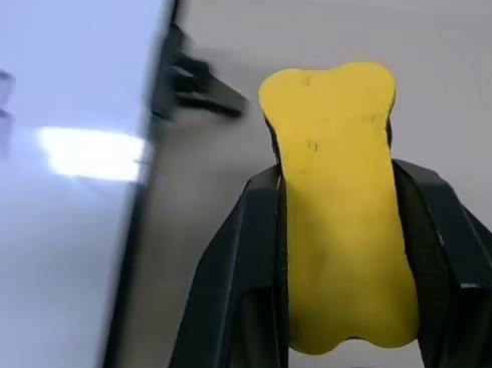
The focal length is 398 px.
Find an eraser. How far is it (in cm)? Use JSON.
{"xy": [340, 201], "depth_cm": 8.5}
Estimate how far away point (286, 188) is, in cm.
8.7
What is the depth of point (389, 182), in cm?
8.6
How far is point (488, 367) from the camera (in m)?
0.062
